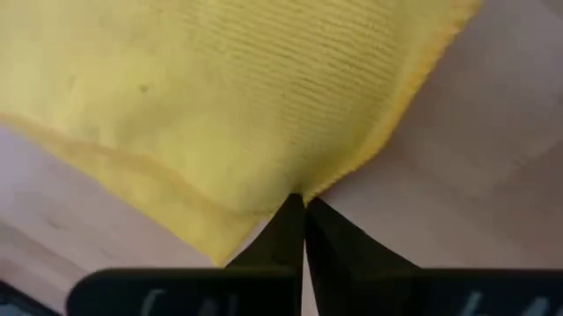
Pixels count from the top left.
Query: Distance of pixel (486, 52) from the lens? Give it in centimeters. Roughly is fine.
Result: 7
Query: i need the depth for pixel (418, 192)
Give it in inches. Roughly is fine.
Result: 4
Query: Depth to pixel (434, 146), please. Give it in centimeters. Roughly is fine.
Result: 9
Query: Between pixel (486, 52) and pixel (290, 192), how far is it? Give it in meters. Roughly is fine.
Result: 0.07
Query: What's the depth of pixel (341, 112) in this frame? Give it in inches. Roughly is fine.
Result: 4
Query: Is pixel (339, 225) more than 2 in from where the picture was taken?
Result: Yes
